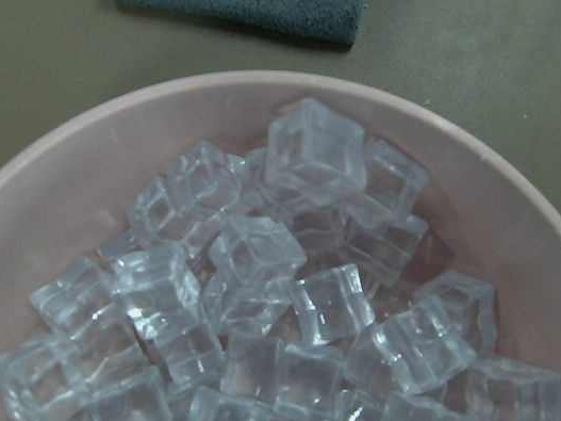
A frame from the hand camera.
Prompt: Is the spot at pixel <545, 174> further back in the scene than the spot at pixel <526, 343>?
A) No B) Yes
Response: B

Prompt: Give the 3D distance separating the spot at pixel <545, 174> and the spot at pixel <332, 334>.
A) 137 millimeters B) 23 millimeters C) 76 millimeters D) 42 millimeters
Response: A

Prompt: Depth estimate for the spot at pixel <150, 162>, please.
A) 156 millimeters B) 653 millimeters C) 76 millimeters D) 319 millimeters
Response: A

